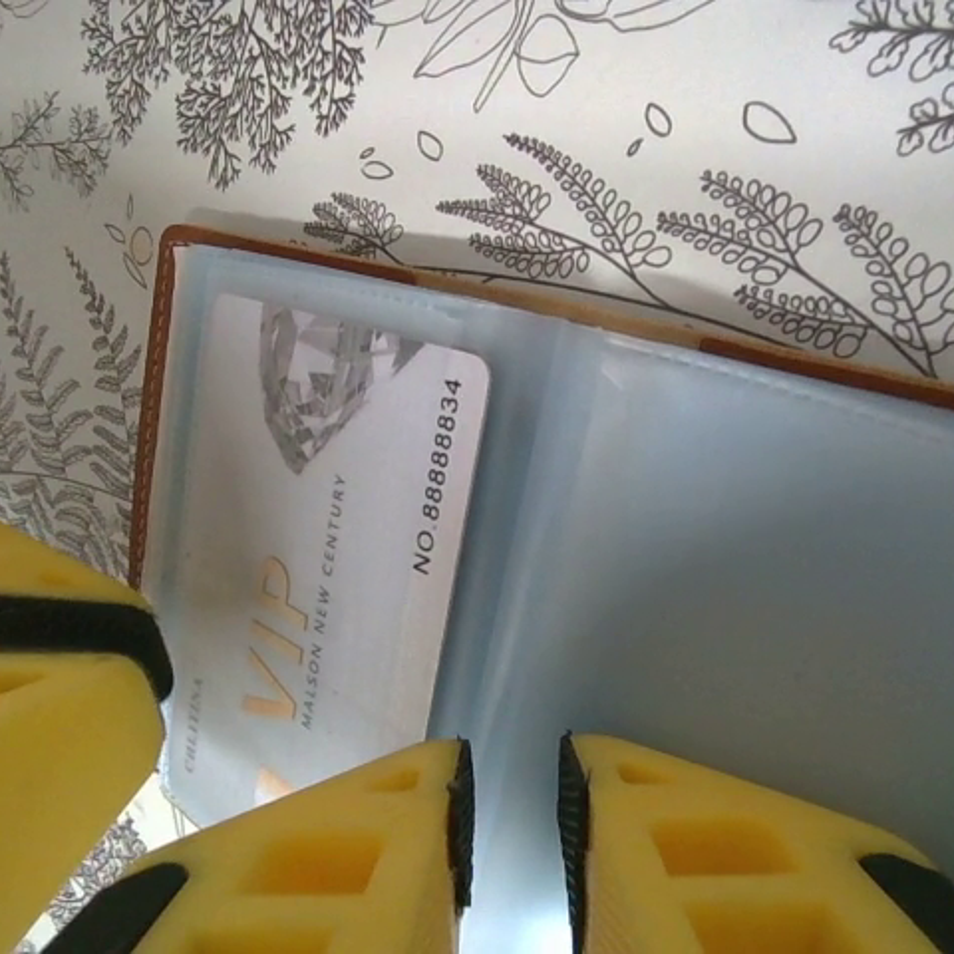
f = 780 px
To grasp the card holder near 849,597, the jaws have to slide right.
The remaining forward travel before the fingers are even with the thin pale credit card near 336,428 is 1 in.
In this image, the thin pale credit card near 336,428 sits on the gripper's left.
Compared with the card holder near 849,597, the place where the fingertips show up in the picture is lower.
